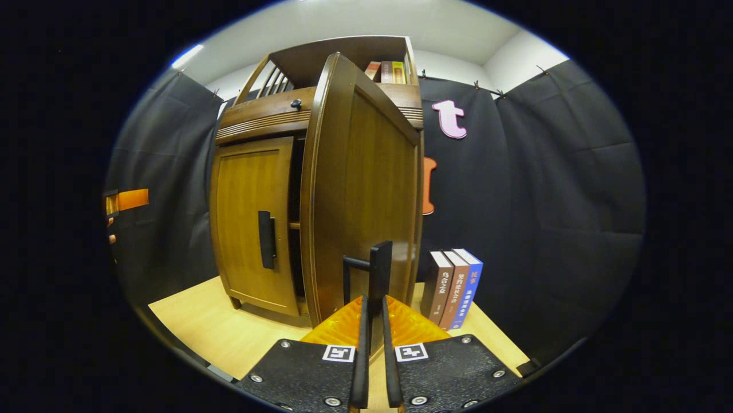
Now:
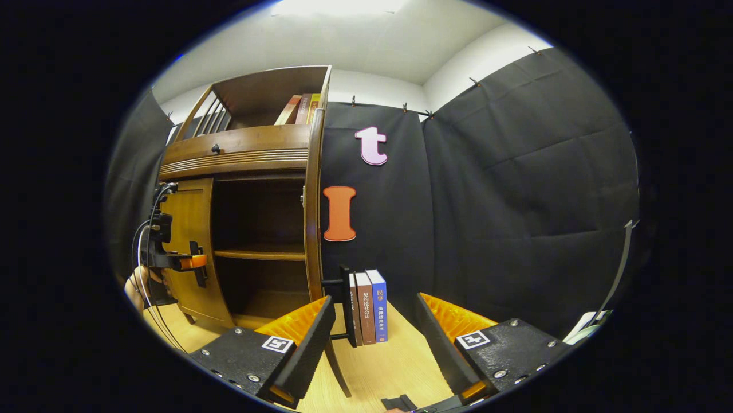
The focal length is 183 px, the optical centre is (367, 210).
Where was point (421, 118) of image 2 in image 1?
[494, 97]
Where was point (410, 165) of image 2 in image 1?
[489, 143]
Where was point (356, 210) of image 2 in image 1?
[436, 183]
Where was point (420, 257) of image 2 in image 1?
[493, 241]
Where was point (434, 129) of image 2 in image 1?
[508, 109]
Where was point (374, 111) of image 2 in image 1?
[447, 85]
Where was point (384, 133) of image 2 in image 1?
[461, 107]
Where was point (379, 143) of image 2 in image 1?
[457, 117]
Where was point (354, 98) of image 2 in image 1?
[424, 72]
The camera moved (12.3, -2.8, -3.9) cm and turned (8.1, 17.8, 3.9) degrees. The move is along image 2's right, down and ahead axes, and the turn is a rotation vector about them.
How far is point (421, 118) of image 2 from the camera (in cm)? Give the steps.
Same point in image 1: (494, 97)
Lens distortion: too large to triangulate
Estimated depth ~ 129.9 cm
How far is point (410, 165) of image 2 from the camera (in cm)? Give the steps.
Same point in image 1: (489, 143)
Lens distortion: too large to triangulate
Estimated depth ~ 113.2 cm
